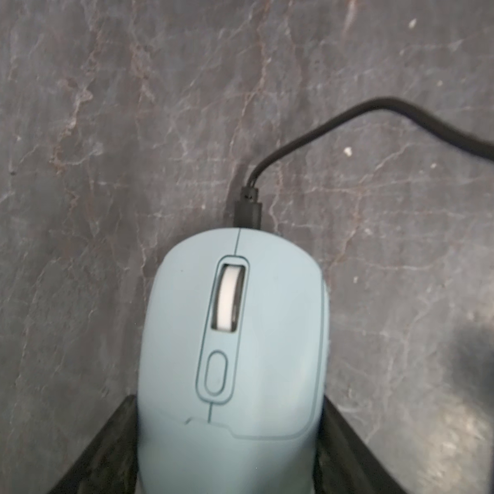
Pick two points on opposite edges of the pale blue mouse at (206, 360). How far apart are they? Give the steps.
Real span ≈ 5.4 cm
Edge pixels: (139, 360), (327, 360)
Apparent span = 327 - 139 = 188 px
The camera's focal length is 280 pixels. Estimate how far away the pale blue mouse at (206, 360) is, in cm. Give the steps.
Depth = focal length * real span / apparent span = 280 * 5.4 / 188 = 8.0 cm
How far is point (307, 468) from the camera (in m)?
0.076
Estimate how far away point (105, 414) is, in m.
0.121
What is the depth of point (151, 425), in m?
0.079
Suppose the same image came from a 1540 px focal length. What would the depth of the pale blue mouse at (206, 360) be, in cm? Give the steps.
Depth = focal length * real span / apparent span = 1540 * 5.4 / 188 = 44.2 cm
